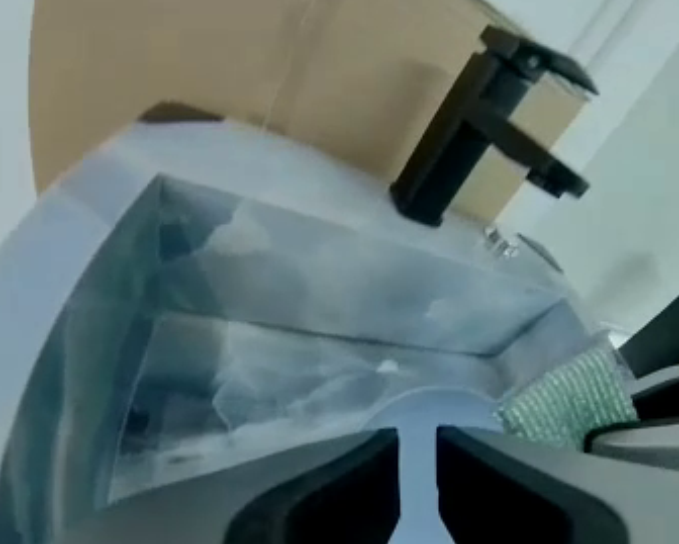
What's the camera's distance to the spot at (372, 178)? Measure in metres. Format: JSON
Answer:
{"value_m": 0.306}
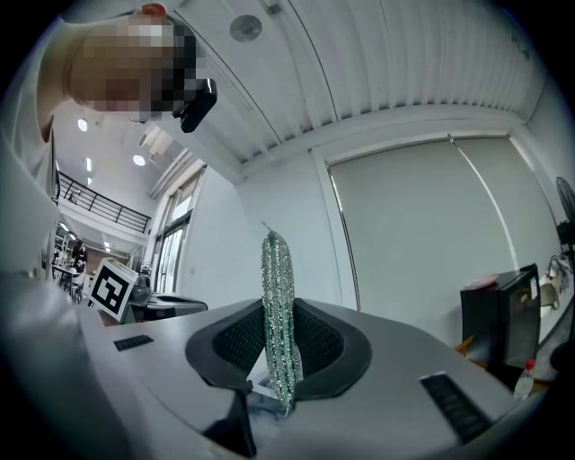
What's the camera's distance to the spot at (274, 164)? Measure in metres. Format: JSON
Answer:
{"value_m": 1.681}
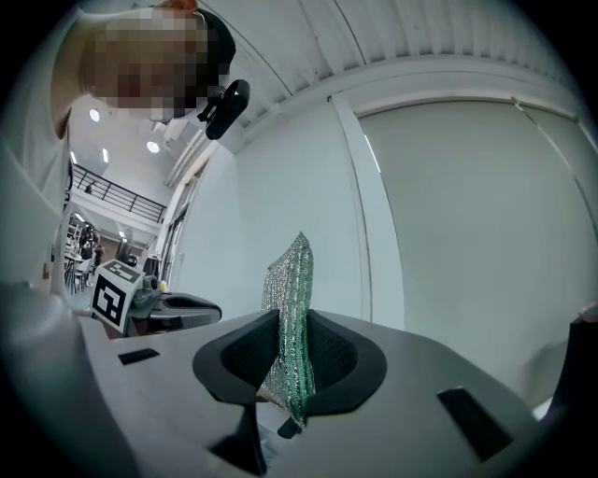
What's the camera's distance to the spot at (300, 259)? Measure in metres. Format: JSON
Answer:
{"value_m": 0.106}
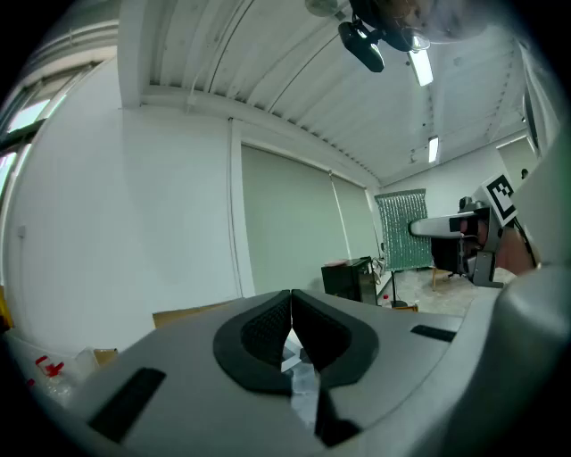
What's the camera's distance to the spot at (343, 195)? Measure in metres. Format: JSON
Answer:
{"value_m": 2.546}
